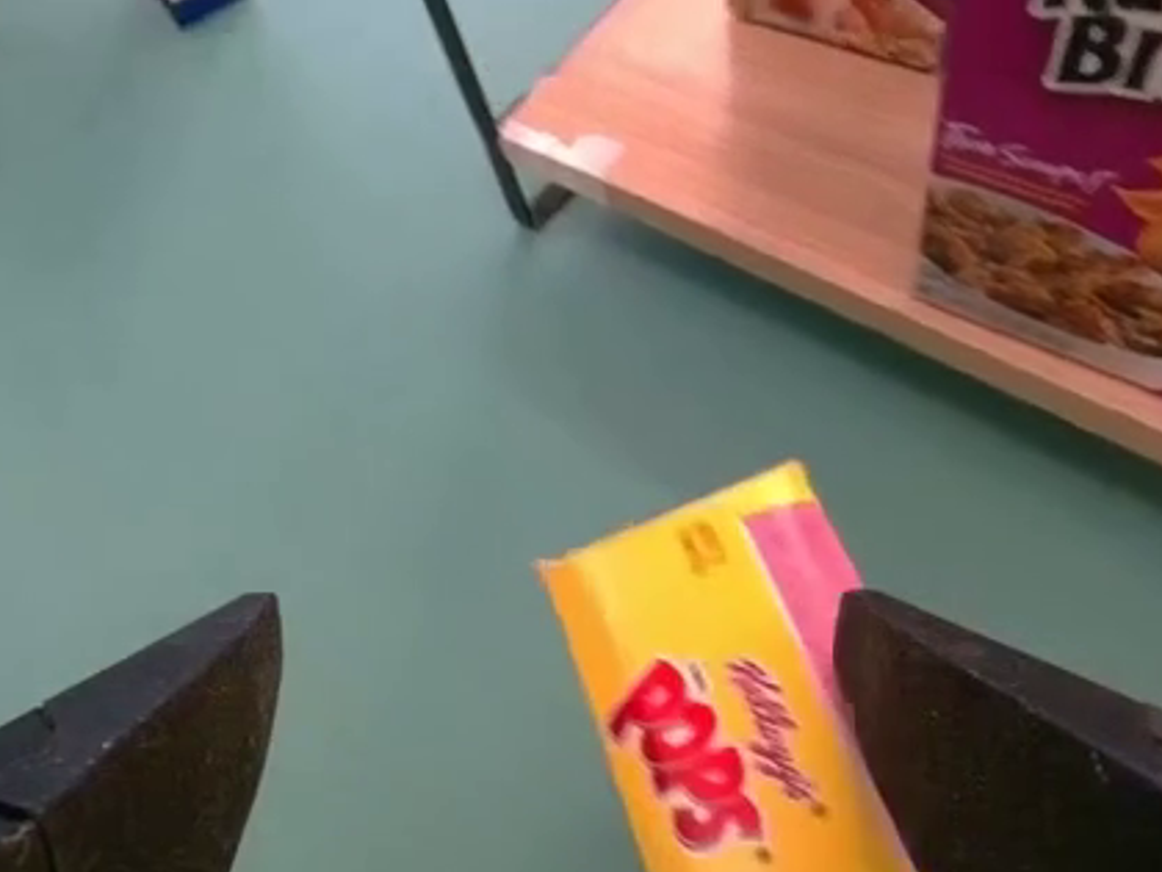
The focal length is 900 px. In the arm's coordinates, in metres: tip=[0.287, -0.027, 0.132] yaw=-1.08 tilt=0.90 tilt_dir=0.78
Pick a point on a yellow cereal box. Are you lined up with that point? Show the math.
Yellow cereal box: pixel (701, 599)
Spot straight below the gripper: (620, 685)
Offset right in the image ≈ 0.011 m
Offset up in the image ≈ 0.011 m
Image right, in the arm's axes = (cos(yaw), sin(yaw)) = (cos(-1.08), sin(-1.08)) = (0.471, -0.882)
Image up, in the arm's axes = (-sin(yaw), cos(yaw)) = (0.882, 0.471)
Move = offset right · image right + offset up · image up = 0.011 · (0.471, -0.882) + 0.011 · (0.882, 0.471) = (0.015, -0.005) m
New position = tip + move = (0.287, -0.027) + (0.015, -0.005) = (0.302, -0.032) m
Distance to move = √(0.015² + (-0.005)²) = 0.016 m
Lined up (within 0.02 m)? 0.016 < 0.02, so yes
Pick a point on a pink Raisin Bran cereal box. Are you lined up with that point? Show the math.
Pink Raisin Bran cereal box: pixel (1155, 206)
Spot straight below the gripper: (620, 685)
Offset right in the image ≈ 0.096 m
Offset up in the image ≈ 0.084 m
Image right, in the arm's axes = (cos(yaw), sin(yaw)) = (cos(-1.08), sin(-1.08)) = (0.471, -0.882)
Image up, in the arm's axes = (-sin(yaw), cos(yaw)) = (0.882, 0.471)
Move = offset right · image right + offset up · image up = 0.096 · (0.471, -0.882) + 0.084 · (0.882, 0.471) = (0.119, -0.045) m
New position = tip + move = (0.287, -0.027) + (0.119, -0.045) = (0.406, -0.072) m
Distance to move = √(0.119² + (-0.045)²) = 0.127 m
Lined up (within 0.02 m)? 0.127 ≥ 0.02, so no
